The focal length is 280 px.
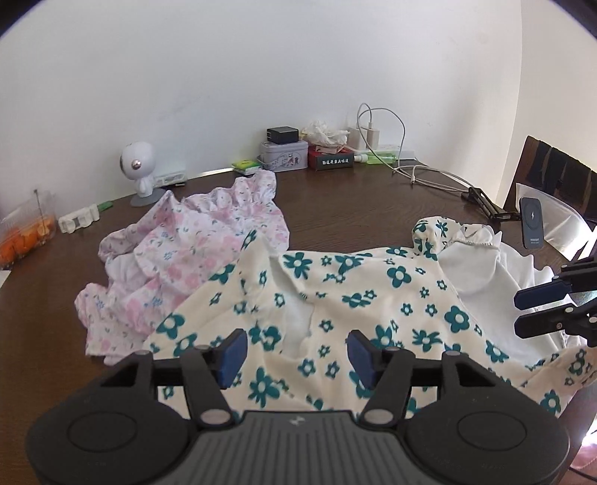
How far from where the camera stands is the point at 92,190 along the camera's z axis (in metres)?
0.520

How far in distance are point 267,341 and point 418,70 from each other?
86.6 cm

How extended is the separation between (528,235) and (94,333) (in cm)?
64.1

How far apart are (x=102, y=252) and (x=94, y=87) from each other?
39.7 centimetres

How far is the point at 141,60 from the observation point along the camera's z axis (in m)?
0.397

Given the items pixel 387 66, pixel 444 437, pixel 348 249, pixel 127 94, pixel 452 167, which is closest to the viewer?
pixel 444 437

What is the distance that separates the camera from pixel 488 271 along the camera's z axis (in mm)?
294

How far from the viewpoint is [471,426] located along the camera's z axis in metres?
0.047

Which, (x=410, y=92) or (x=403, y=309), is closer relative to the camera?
(x=403, y=309)

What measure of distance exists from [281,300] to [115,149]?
56.0 centimetres

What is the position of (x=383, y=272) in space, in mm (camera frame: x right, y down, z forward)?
(96, 3, 304)

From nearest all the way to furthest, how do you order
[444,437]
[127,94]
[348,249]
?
[444,437]
[348,249]
[127,94]

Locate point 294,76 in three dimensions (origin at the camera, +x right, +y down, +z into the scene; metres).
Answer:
(-0.009, -0.468, 0.553)

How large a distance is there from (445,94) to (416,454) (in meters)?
1.029

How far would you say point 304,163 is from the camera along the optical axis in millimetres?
631

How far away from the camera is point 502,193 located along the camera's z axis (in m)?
1.080

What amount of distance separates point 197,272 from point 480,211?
21.84 inches

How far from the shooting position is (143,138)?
51.3cm

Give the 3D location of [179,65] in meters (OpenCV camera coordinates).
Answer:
(-0.259, -0.448, 0.442)

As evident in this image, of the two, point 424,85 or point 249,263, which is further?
point 424,85

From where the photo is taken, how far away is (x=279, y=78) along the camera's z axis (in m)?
0.545

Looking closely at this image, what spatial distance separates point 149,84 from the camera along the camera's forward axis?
0.441m

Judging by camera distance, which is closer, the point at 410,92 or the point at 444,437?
the point at 444,437
